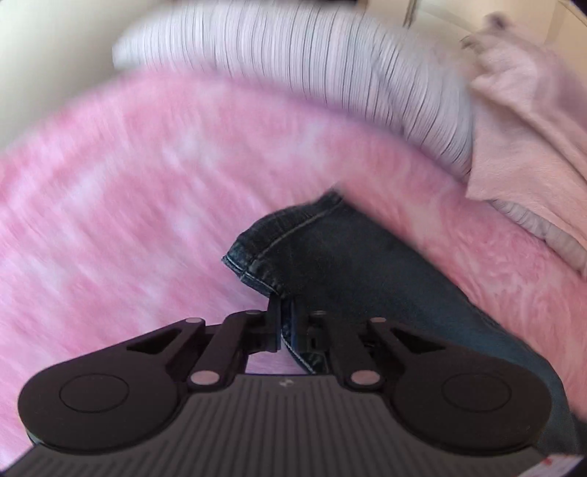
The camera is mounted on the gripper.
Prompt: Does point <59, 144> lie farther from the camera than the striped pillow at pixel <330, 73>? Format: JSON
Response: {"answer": false}

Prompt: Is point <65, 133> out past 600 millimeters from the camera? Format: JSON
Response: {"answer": false}

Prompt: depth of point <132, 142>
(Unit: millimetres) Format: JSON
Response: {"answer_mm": 265}

